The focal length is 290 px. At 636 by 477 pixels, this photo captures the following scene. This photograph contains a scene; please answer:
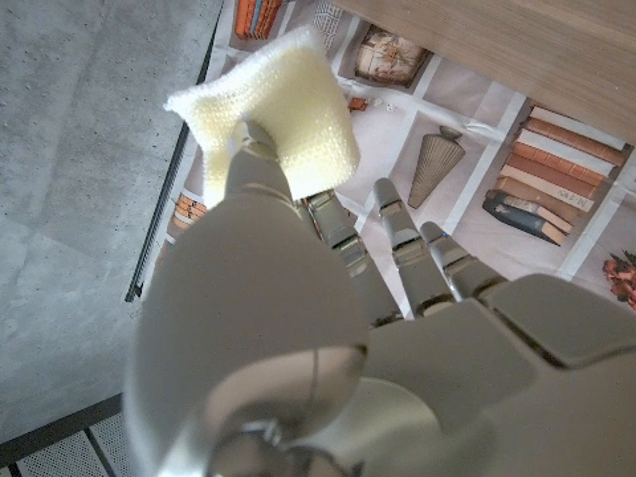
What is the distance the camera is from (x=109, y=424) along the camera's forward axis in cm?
125.6

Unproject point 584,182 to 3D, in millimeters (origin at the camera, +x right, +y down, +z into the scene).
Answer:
(377, -73, 381)

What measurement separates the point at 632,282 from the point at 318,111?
0.49 m

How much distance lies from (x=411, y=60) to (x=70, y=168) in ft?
2.69

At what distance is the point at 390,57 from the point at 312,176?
0.52 meters

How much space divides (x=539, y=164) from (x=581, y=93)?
9.6cm

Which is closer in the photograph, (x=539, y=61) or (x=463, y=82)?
(x=539, y=61)

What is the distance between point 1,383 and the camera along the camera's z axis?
0.95 metres

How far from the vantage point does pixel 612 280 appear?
0.36 meters

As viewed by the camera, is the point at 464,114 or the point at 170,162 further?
the point at 170,162

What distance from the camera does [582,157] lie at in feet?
1.26

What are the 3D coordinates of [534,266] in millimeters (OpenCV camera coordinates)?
(323, 39, 406)

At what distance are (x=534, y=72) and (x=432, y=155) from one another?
171mm

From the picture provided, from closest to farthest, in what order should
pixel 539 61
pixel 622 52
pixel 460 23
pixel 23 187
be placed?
pixel 622 52, pixel 539 61, pixel 460 23, pixel 23 187

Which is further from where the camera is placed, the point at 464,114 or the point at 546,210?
the point at 464,114

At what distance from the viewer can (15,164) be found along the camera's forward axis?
0.71 m

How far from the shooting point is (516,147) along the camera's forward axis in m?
0.43

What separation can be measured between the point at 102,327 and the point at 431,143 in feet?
3.93

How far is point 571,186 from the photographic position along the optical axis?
0.39 meters

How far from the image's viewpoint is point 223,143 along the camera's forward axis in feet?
0.43

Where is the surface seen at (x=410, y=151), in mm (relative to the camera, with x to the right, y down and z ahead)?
(168, -143, 520)

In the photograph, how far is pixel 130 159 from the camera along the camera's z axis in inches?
34.40

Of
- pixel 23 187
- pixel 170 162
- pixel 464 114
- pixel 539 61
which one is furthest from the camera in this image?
pixel 170 162
